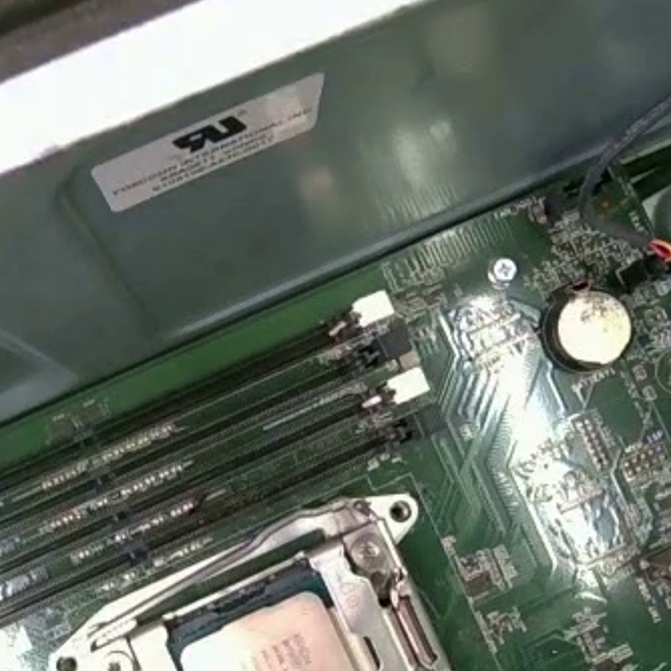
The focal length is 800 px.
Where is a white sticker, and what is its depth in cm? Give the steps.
Location: (272, 119)
Opposite edges: (101, 191), (321, 97)
Apparent size = sqrt((321 - 101)^2 + (191 - 97)^2) = 239 px
True size: about 3.0 cm
Distance from the camera = focal length * true size / apparent size = 800 * 3.0 / 239 = 10.0 cm
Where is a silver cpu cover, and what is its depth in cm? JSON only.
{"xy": [304, 617], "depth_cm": 19.8}
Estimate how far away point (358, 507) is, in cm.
20.3
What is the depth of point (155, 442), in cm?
20.4
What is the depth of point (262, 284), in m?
0.189
